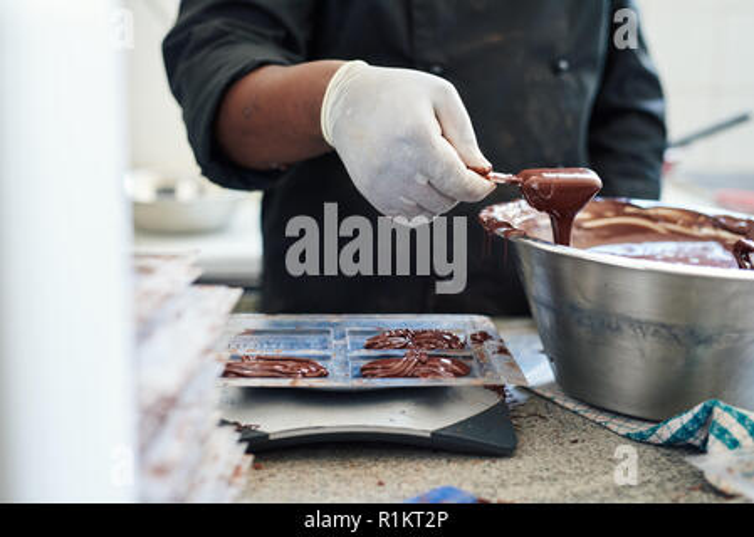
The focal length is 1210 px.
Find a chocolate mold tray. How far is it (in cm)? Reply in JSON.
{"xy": [353, 354], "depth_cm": 97.3}
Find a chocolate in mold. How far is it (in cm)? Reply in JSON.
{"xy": [415, 366], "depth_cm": 94.9}
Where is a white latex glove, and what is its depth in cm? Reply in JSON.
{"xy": [403, 140], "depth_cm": 96.5}
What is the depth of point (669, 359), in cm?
93.8
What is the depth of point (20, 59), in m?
0.638
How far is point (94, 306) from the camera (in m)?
0.663
